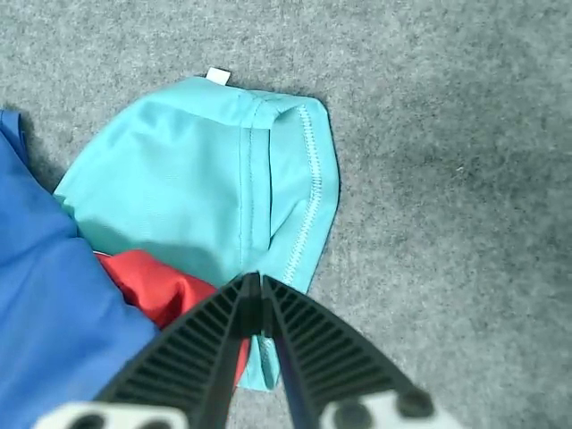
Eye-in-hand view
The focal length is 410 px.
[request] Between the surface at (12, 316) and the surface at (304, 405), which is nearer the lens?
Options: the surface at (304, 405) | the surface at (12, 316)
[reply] the surface at (304, 405)
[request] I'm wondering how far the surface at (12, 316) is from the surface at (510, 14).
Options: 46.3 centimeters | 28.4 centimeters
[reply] 28.4 centimeters
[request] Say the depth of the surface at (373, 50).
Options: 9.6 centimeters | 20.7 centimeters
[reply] 20.7 centimeters
